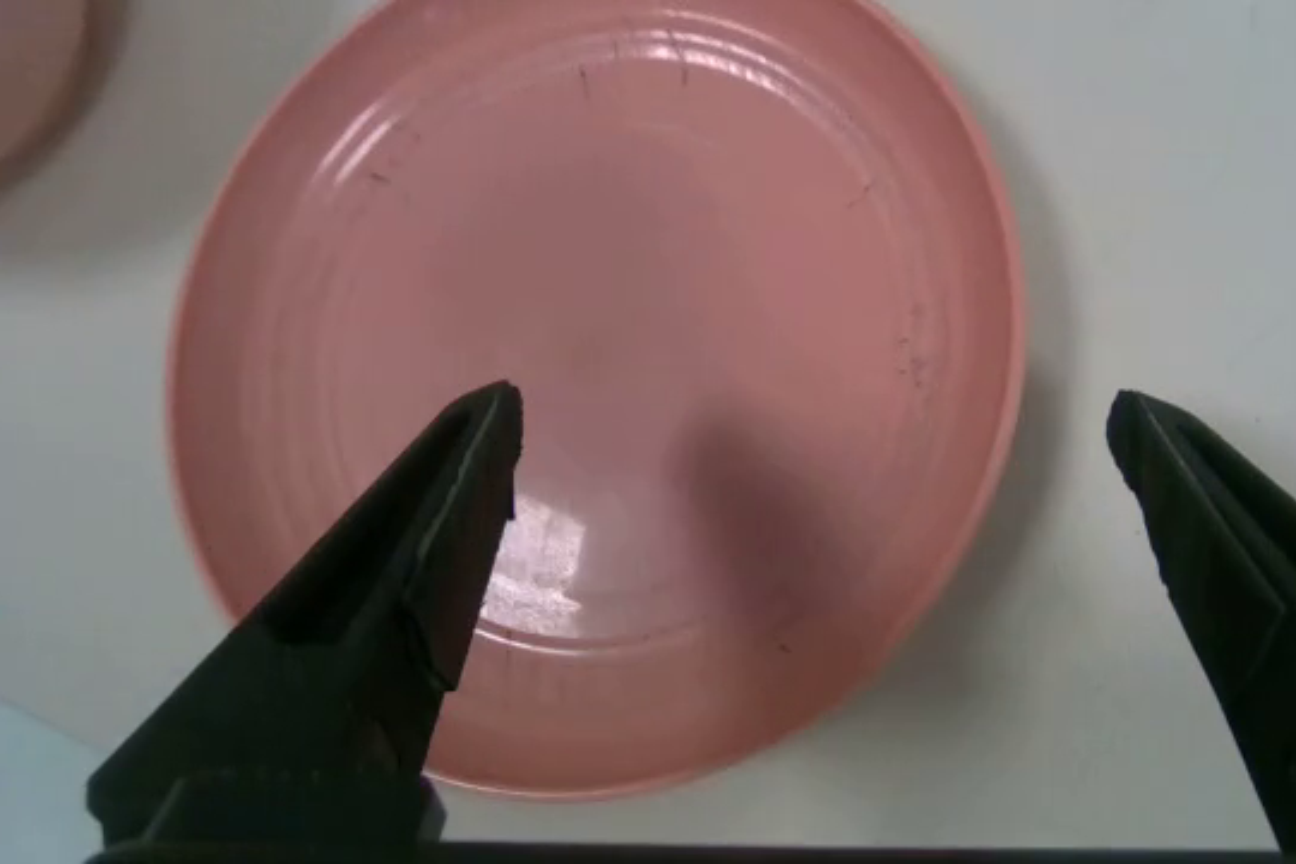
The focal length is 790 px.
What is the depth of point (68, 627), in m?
0.19
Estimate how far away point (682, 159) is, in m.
0.19
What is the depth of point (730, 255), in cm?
18.5
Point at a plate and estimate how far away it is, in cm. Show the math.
Position in the image: (598, 382)
Endpoints: (169, 398), (1018, 398)
Size in pixels = 1018 − 169 = 849 px
Real size ≈ 18.1 cm
Depth = focal length × real size ÷ size in pixels = 790 × 18.1 ÷ 849 = 16.8 cm
